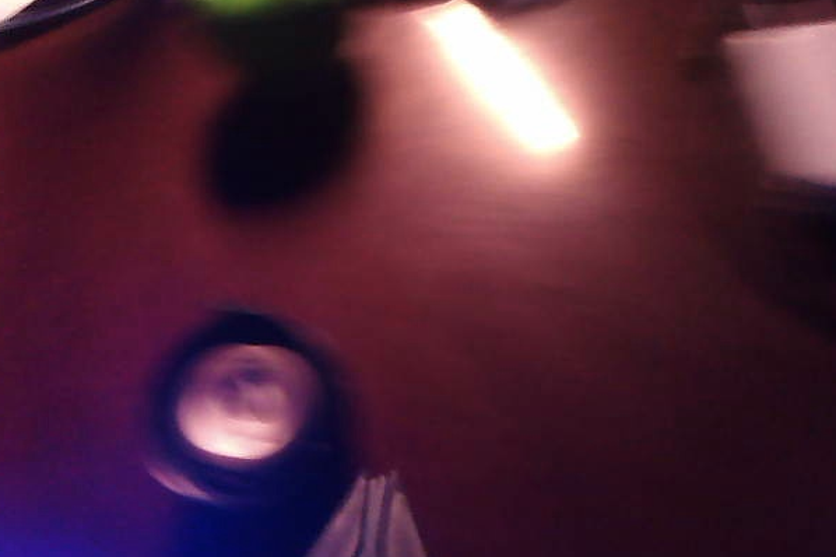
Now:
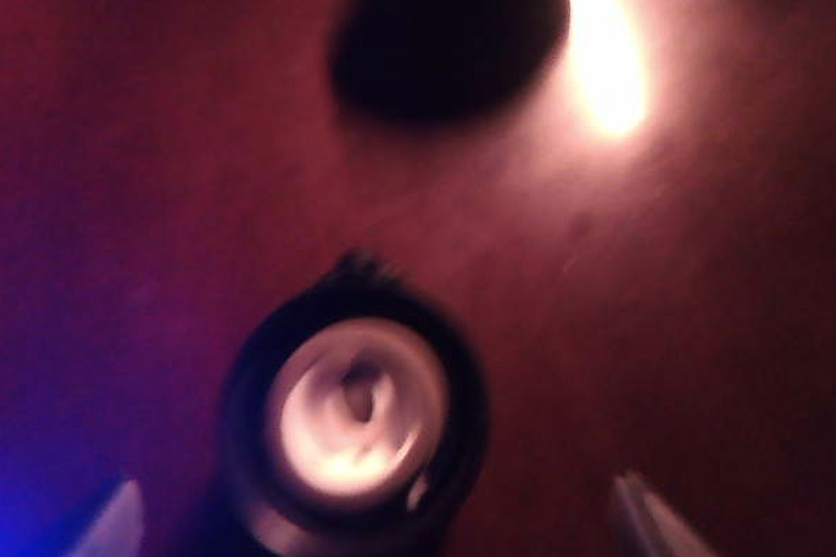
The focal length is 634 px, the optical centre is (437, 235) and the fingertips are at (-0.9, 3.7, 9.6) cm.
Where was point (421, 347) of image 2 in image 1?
[286, 357]
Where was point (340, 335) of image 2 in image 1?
[225, 360]
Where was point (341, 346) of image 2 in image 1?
[228, 366]
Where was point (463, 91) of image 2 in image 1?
[301, 169]
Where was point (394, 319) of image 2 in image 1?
[262, 341]
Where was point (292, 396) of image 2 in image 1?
[198, 404]
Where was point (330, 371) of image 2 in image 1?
[225, 382]
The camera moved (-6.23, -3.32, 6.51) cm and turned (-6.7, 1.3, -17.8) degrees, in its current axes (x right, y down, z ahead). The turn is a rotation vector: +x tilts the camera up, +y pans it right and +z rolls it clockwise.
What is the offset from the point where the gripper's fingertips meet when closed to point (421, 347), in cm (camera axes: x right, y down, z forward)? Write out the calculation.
Match in image 1: (286, 357)
Lens distortion: small
Corrected for the turn = (286, 357) rotated by (6.7, -1.3, 17.8) degrees = (254, 230)
Disparity in x = 254 − 421 = -167 px
Pixels from centre = 254 − 437 = -183 px
Depth = (focal length × move right − pixels from centre × move ahead) ÷ disparity = (634 × (-6.23) − (-183) × 6.51) ÷ (-167) = (-3949.82 − (-1191.33)) ÷ (-167) = -2758.49 ÷ (-167) = 16.5 cm
Right of the camera = (x − centre x) × depth ÷ focal length = (421 − 437) × 16.5 ÷ 634 = -0.4 cm
Down from the camera = (y − centre y) × depth ÷ focal length = (347 − 235) × 16.5 ÷ 634 = 2.9 cm
Offset = (right, down, depth) − fingertips = (-0.4, 2.9, 16.5) − (-0.9, 3.7, 9.6) = (0.5, -0.8, 6.9) cm
Between the fingers? no
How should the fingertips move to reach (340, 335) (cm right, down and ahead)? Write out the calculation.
Match in image 1: (225, 360)
Lens distortion: small
Corrected for the turn = (225, 360) rotated by (6.7, -1.3, 17.8) degrees = (195, 214)
Disparity in x = 195 − 340 = -145 px
Pixels from centre = 195 − 437 = -242 px
Depth = (focal length × move right − pixels from centre × move ahead) ÷ disparity = (634 × (-6.23) − (-242) × 6.51) ÷ (-145) = (-3949.82 − (-1575.42)) ÷ (-145) = -2374.4 ÷ (-145) = 16.4 cm
Right of the camera = (x − centre x) × depth ÷ focal length = (340 − 437) × 16.4 ÷ 634 = -2.5 cm
Down from the camera = (y − centre y) × depth ÷ focal length = (335 − 235) × 16.4 ÷ 634 = 2.6 cm
Offset = (right, down, depth) − fingertips = (-2.5, 2.6, 16.4) − (-0.9, 3.7, 9.6) = (-1.6, -1.1, 6.8) cm
Between the fingers? no
